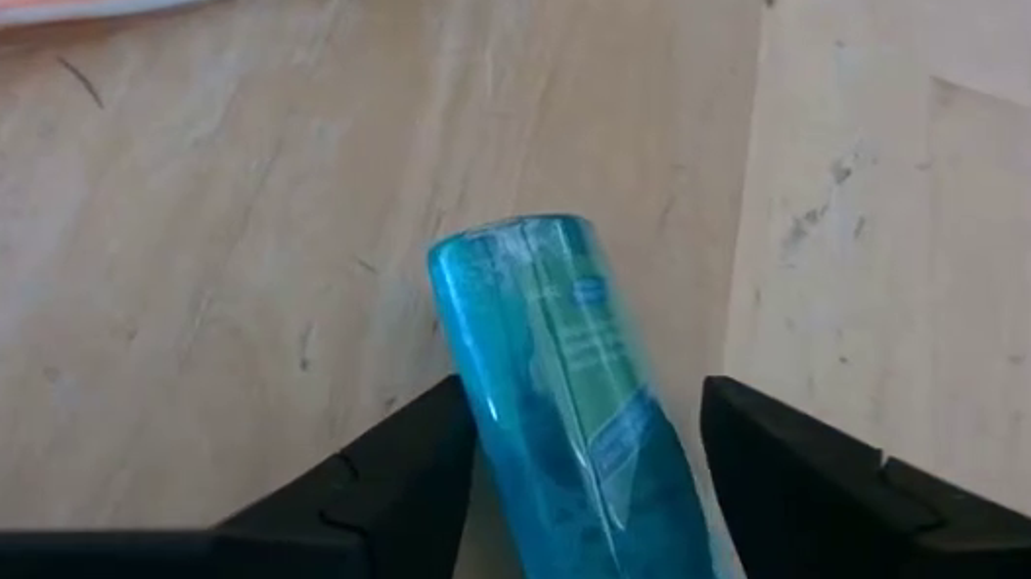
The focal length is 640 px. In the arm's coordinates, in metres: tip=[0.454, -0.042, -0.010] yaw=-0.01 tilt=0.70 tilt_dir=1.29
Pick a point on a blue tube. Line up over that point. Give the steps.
Blue tube: pixel (570, 388)
Where the gripper would land: (587, 401)
Gap right in the picture ≈ -0.011 m
Gap up in the picture ≈ -0.002 m
Picture right, in the arm's axes = (cos(yaw), sin(yaw)) = (cos(-0.01), sin(-0.01)) = (1.000, -0.010)
Picture up, in the arm's axes = (-sin(yaw), cos(yaw)) = (0.010, 1.000)
Move = gap right * picture right + gap up * picture up = -0.011 * (1.000, -0.010) + (-0.002) * (0.010, 1.000) = (-0.011, -0.002) m
New position = tip + move = (0.454, -0.042) + (-0.011, -0.002) = (0.443, -0.044) m
Length of the move = sqrt((-0.011)^2 + (-0.002)^2) = 0.011 m
Lined up before the move (within 0.02 m)? 0.011 < 0.02, so yes
